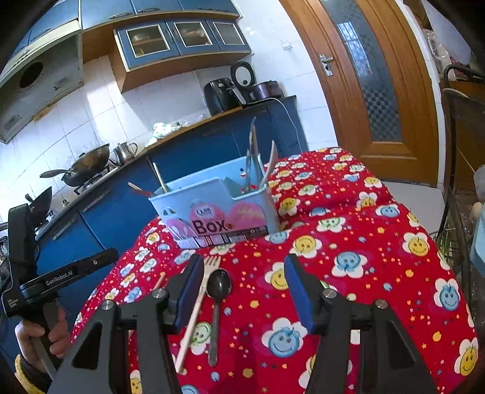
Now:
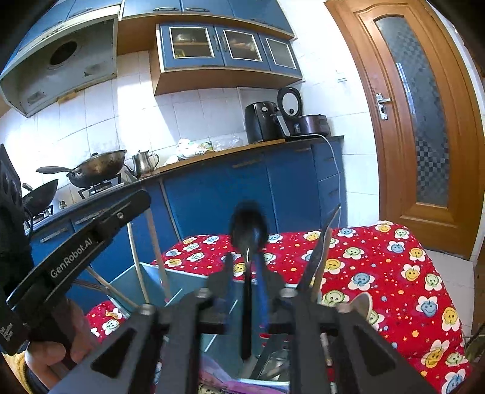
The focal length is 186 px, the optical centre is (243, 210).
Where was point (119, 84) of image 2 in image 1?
[88, 90]
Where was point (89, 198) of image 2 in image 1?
[92, 186]
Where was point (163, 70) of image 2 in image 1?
[128, 70]
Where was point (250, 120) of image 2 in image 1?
[209, 97]
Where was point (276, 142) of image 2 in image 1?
[235, 110]
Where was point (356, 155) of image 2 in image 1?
[309, 110]
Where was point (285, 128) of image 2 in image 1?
[241, 98]
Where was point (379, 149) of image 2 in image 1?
[330, 102]
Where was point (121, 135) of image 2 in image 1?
[98, 134]
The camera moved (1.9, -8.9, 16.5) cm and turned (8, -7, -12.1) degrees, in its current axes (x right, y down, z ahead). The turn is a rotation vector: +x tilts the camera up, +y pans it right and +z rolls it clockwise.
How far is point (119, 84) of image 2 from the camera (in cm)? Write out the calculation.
Same point in image 1: (88, 90)
Lens distortion: too large to triangulate
Depth ≈ 78.6 cm
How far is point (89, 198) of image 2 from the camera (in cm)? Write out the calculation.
Same point in image 1: (92, 186)
Lens distortion: too large to triangulate
Depth ≈ 46.7 cm
